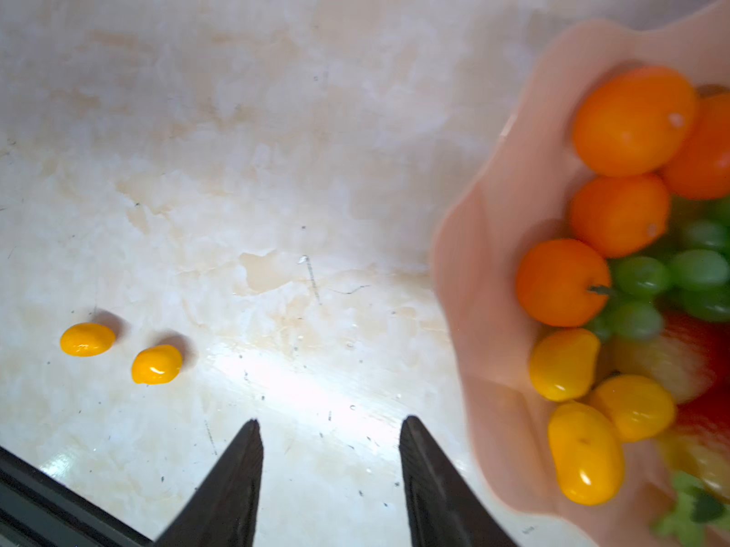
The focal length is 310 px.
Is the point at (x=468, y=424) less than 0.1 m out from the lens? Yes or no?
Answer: no
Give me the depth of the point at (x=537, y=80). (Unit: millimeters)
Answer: 144
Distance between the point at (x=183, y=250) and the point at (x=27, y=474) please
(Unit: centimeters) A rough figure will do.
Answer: 23
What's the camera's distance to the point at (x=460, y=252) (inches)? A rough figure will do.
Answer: 6
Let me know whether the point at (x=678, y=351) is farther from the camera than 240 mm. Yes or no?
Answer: no
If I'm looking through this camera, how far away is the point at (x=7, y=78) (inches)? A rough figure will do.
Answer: 9
